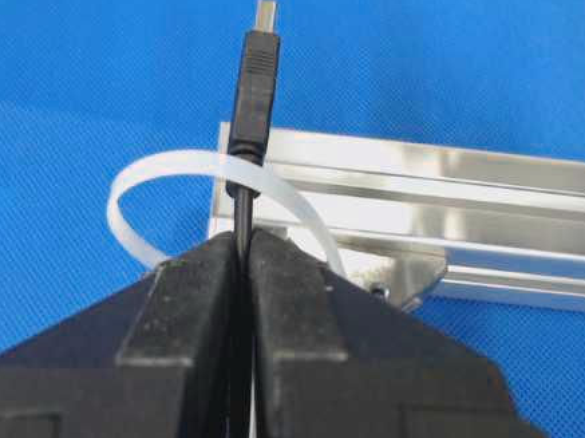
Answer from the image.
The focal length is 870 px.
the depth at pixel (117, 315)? About 11 centimetres.
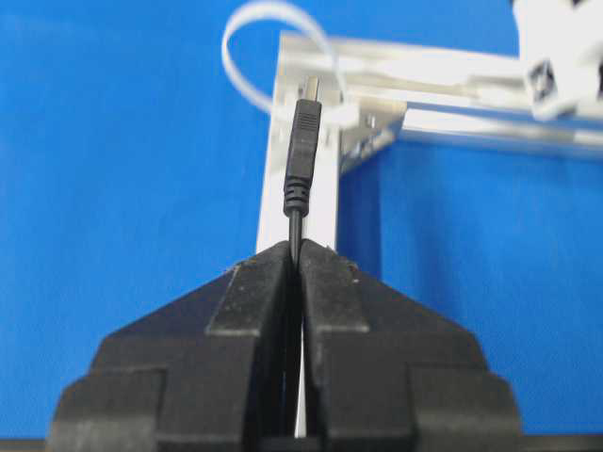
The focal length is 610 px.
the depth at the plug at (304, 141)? About 15 centimetres.
